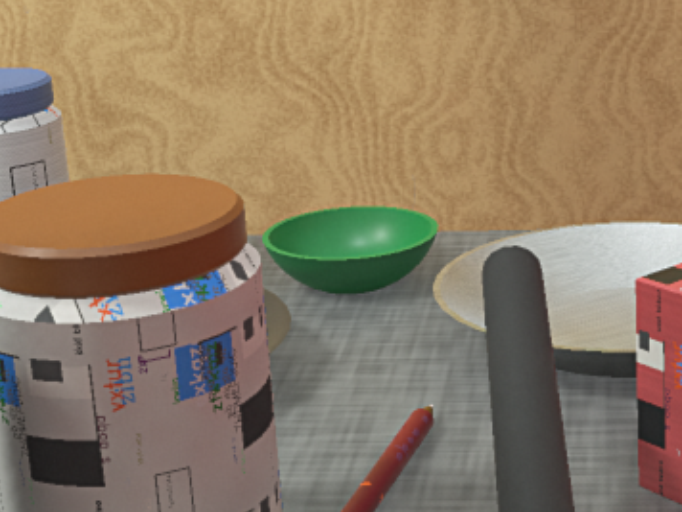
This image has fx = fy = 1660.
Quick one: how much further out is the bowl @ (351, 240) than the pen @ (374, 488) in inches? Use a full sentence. Taking the pen @ (374, 488) as the reference, the bowl @ (351, 240) is farther away by 10.2 in.
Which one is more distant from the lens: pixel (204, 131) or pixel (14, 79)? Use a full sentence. For pixel (204, 131) versus pixel (14, 79), the deeper object is pixel (204, 131).
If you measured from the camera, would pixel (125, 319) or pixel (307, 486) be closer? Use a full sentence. Of the two, pixel (125, 319) and pixel (307, 486), the one nearest the camera is pixel (125, 319).
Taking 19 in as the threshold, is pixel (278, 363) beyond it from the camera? Yes
